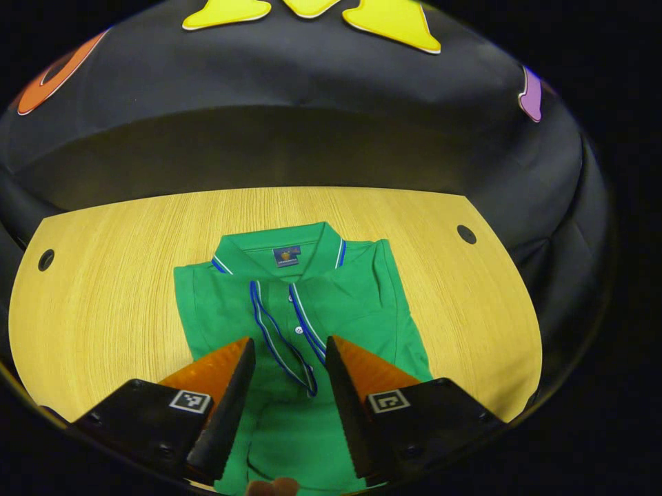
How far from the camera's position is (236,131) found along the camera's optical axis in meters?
0.24

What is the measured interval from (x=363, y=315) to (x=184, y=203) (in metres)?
0.33

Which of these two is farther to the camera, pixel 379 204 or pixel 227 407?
pixel 379 204

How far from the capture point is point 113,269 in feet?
0.62

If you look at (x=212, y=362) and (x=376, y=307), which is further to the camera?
(x=376, y=307)

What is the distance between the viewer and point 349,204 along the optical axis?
36.6 centimetres

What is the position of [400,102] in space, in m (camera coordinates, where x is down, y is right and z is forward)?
(-0.244, 0.115, 0.248)

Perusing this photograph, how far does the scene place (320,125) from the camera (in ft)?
0.88

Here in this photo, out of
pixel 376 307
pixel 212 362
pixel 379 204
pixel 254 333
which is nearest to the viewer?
pixel 212 362

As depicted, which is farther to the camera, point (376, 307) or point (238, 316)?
point (376, 307)

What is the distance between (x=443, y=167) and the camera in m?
0.39

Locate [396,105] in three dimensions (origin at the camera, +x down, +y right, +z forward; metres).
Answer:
(-0.239, 0.108, 0.252)

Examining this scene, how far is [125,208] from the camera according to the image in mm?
257

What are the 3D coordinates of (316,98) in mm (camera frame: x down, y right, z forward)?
(-222, -9, 226)

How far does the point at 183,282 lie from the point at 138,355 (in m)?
0.12

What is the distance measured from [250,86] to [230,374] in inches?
12.65

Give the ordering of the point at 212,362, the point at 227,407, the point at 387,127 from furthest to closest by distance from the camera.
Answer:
the point at 387,127 > the point at 212,362 > the point at 227,407

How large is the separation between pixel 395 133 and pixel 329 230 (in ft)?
0.71

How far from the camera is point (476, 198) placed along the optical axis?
0.48 m

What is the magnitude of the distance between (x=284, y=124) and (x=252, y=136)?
50 millimetres

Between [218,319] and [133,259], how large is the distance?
0.17 m

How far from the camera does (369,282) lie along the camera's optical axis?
0.863ft

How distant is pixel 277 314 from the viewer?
8.46 inches
